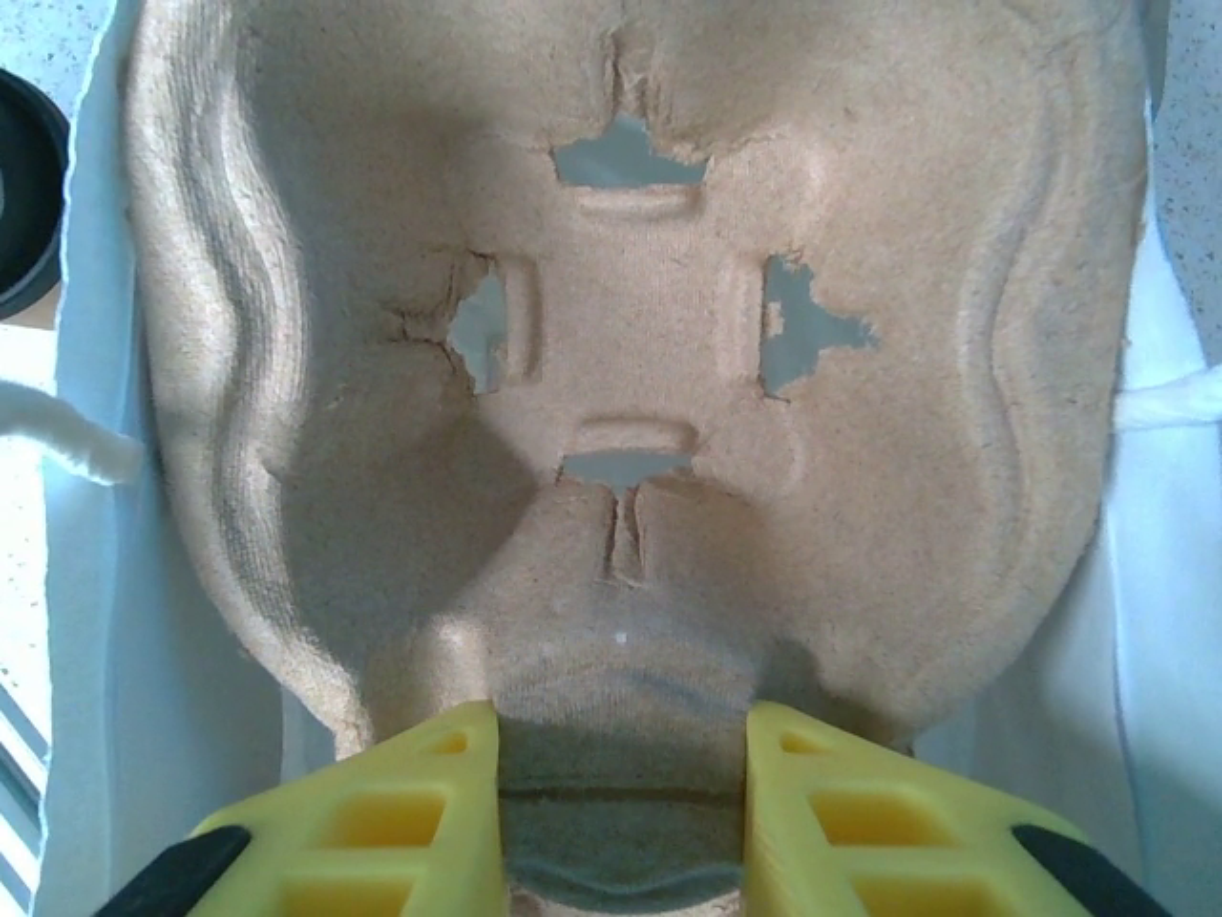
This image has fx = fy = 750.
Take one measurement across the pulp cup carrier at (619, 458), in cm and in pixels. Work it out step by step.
Physical size ~ 10.6 cm
Edges: (163, 458), (1106, 458)
Size in the image = 1106 - 163 = 943 px
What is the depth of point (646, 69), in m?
0.09
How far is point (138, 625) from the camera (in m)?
0.09
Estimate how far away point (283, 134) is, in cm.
7.9
